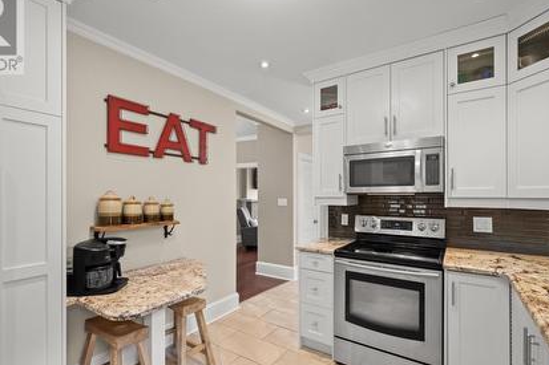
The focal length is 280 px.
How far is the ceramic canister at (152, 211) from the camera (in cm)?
239.8
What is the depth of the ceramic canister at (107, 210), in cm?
211.5
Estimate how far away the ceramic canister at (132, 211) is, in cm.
222.7
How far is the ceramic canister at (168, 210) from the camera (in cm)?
251.2
